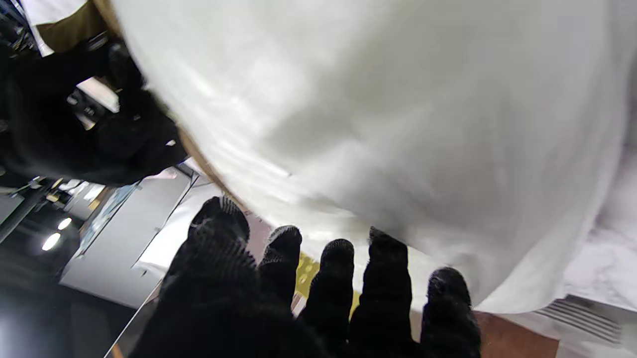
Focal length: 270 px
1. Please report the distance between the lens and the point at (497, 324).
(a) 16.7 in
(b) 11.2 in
a
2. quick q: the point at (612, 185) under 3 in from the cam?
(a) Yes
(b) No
b
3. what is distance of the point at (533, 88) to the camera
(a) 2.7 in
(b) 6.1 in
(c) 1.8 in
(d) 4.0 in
d
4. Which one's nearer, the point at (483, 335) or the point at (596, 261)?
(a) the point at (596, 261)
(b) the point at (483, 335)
a
